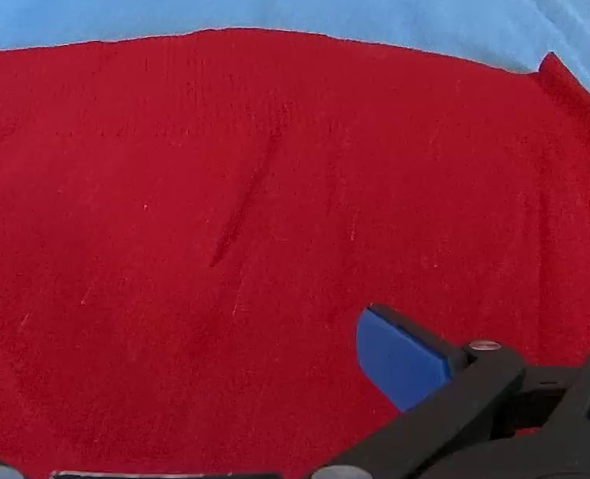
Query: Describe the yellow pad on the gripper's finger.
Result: The pad is blue, not yellow.
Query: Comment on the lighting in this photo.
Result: The scene is evenly and fairly brightly lit, with only soft shadows in the fabric's creases.
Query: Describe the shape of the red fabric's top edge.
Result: A gentle, slightly wavy arch
Query: The surface at (24, 252) to the red garment seen at (175, 199), how far? Round it.
Result: 6 cm
Query: What's the z-distance of the surface at (55, 444) from the camera? Round it.
Result: 16 cm
Query: How far into the scene is the red garment seen at (175, 199), counting from the camera? Round it.
Result: 23 cm
